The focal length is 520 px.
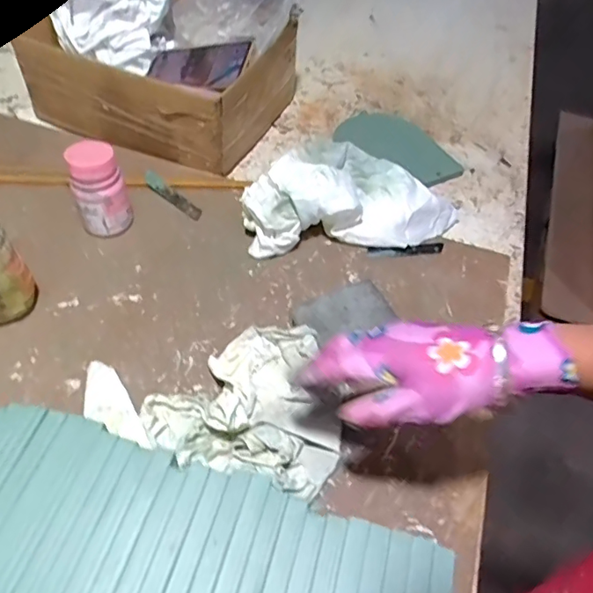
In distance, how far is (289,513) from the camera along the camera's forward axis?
0.981 ft

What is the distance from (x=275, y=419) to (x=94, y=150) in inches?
13.62

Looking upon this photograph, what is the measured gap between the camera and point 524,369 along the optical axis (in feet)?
1.086

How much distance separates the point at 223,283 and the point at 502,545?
3.743 feet

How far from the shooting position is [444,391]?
0.337 metres

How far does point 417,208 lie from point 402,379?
1.119ft

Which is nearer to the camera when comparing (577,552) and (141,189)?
(141,189)

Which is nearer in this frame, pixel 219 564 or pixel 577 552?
pixel 219 564

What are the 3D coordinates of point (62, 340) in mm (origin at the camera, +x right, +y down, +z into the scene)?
(-237, 44, 529)

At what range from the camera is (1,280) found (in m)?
0.497

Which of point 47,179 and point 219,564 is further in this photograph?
point 47,179

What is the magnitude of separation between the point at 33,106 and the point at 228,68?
12.52 inches

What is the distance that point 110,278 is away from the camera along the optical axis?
58.6cm

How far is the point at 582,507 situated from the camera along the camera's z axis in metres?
1.313

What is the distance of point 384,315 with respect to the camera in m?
0.552

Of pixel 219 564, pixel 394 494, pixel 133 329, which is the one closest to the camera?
pixel 219 564

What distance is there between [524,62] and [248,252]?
0.726 metres

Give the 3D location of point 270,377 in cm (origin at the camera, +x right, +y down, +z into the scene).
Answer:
(-2.5, 7.7, 49.7)

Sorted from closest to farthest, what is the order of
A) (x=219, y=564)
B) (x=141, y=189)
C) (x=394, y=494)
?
(x=219, y=564) → (x=394, y=494) → (x=141, y=189)

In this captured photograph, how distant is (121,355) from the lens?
1.715ft

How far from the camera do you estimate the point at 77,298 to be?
0.564 meters

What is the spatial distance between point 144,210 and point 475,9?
2.793ft

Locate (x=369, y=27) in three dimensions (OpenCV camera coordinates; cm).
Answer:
(14.7, -53.8, 104.4)
